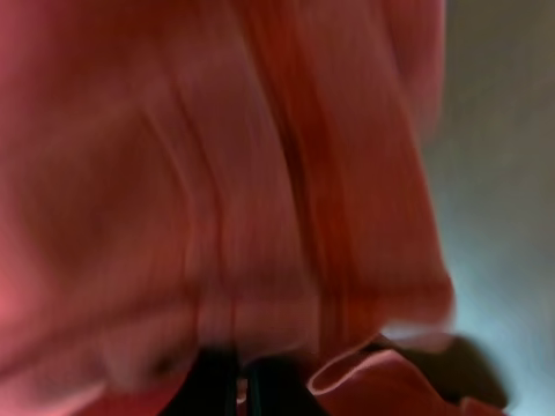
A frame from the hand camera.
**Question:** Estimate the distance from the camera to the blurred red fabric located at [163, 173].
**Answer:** 0.079 m.

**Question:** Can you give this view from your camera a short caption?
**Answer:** Close-up of folded reddish fabric

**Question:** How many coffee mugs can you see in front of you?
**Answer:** There are no coffee mugs in view.

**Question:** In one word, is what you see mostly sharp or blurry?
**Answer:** Blurry

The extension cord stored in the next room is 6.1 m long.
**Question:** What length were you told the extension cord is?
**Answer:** 6.1 m

